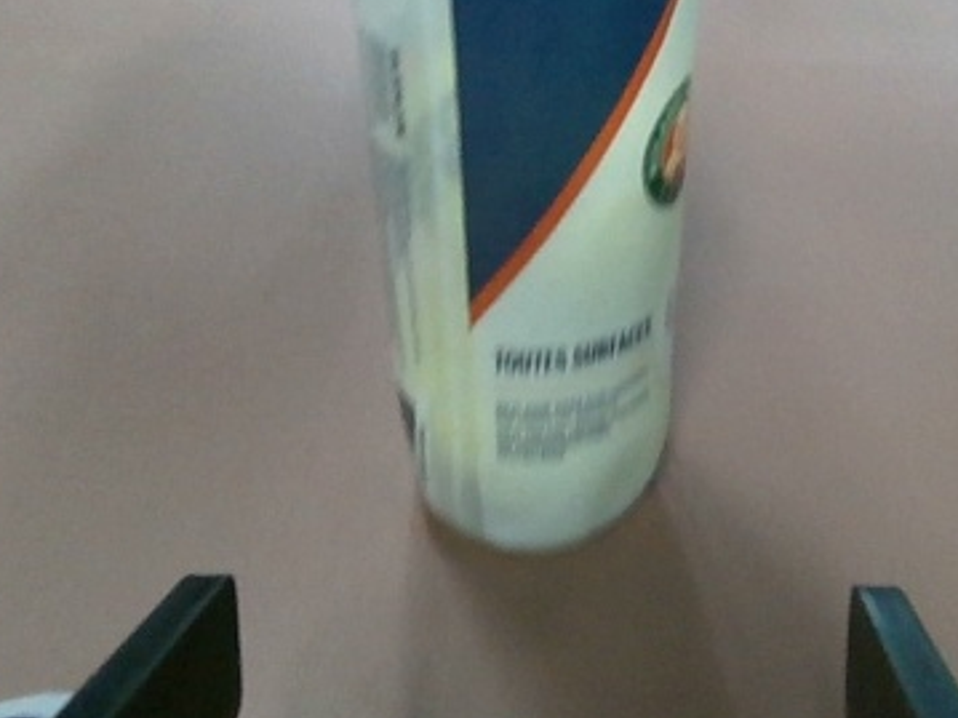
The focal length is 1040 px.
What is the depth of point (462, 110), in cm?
20.0
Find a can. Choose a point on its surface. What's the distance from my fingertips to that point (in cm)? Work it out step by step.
Where the fingertips would meet: pixel (543, 642), depth ≈ 16.4 cm
Can: pixel (532, 81), depth ≈ 19.5 cm
Forward = object depth - fingertip depth = 19.5 - 16.4 = 3.1 cm
Right of the fingertips ≈ -0.4 cm
Down from the fingertips ≈ -9.4 cm
Total distance = √(forward² + right² + down²) = √(3.1² + (-0.4)² + (-9.4)²) = 9.9 cm
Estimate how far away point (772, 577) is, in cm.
27.4
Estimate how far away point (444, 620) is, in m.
0.26
